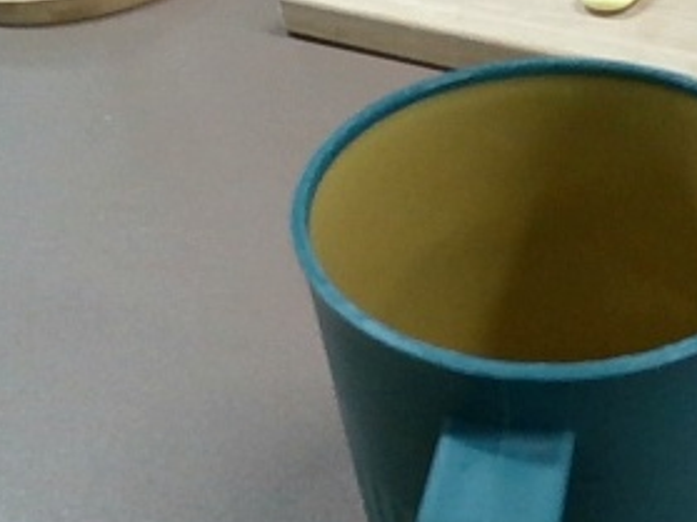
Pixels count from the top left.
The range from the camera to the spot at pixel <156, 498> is 9.4 inches.
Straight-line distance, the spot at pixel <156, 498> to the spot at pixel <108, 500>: 0.5 inches.
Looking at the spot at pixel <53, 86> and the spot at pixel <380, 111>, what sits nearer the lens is the spot at pixel <380, 111>.
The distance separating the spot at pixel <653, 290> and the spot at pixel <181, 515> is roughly 4.8 inches.
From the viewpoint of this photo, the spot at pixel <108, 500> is 9.4 inches away.
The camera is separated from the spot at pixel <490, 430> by 4.9 inches.
